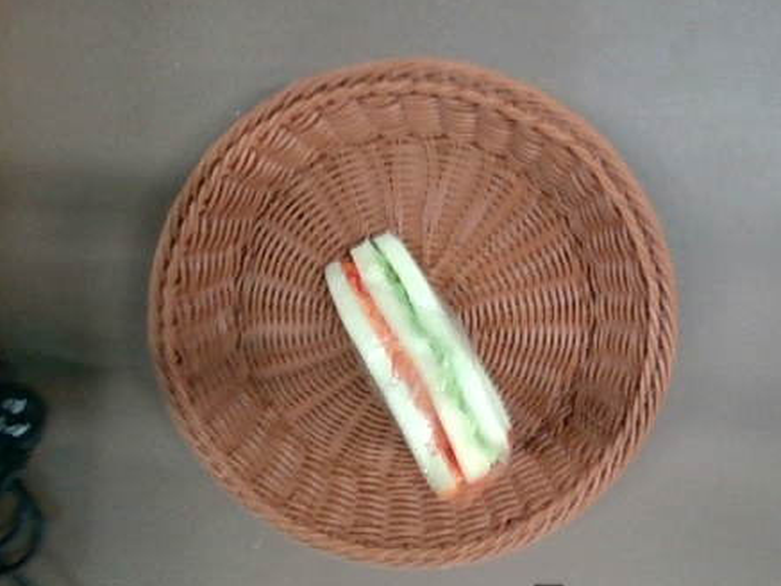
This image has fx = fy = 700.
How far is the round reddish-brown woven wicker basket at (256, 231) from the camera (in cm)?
38.4
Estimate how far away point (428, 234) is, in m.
0.409
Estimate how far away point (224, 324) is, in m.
0.421
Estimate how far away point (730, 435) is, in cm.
46.0
